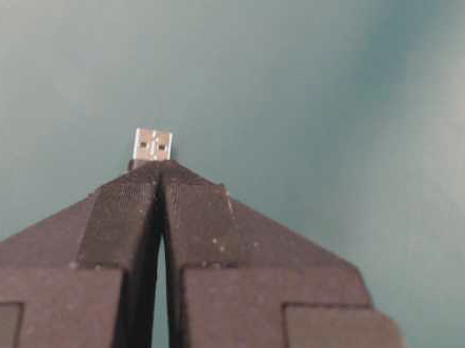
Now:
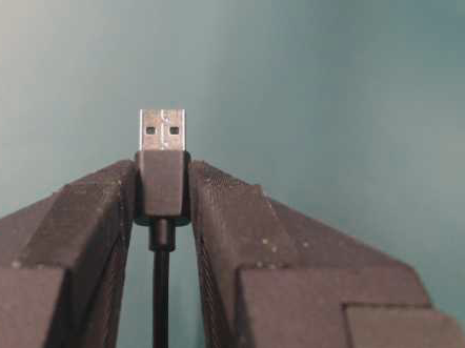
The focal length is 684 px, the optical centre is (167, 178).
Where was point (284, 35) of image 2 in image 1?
[411, 107]
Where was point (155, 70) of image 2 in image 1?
[296, 98]
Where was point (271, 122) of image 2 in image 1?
[384, 177]
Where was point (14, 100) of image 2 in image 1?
[171, 80]
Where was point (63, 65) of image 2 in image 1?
[219, 66]
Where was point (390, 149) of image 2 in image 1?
out of view
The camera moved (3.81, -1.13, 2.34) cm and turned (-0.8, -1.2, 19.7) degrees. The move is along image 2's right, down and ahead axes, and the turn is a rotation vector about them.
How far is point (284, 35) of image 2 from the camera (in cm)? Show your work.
In image 1: (411, 107)
Lens distortion: small
Corrected for the turn = (411, 107) rotated by (0.8, 1.2, -19.7) degrees = (387, 16)
Disparity in x = 387 - 284 = 103 px
Pixels from centre = 387 - 167 = 220 px
Depth = (focal length * move right - pixels from centre * move ahead) / disparity = (684 * 3.81 - 220 * 2.34) / 103 = (2606.04 - 514.8) / 103 = 2091.24 / 103 = 20.3 cm
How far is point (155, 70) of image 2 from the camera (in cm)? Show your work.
In image 1: (296, 98)
Lens distortion: small
Corrected for the turn = (296, 98) rotated by (0.8, 1.2, -19.7) degrees = (274, 47)
Disparity in x = 274 - 155 = 119 px
Pixels from centre = 274 - 167 = 107 px
Depth = (focal length * move right - pixels from centre * move ahead) / disparity = (684 * 3.81 - 107 * 2.34) / 119 = (2606.04 - 250.38) / 119 = 2355.66 / 119 = 19.8 cm
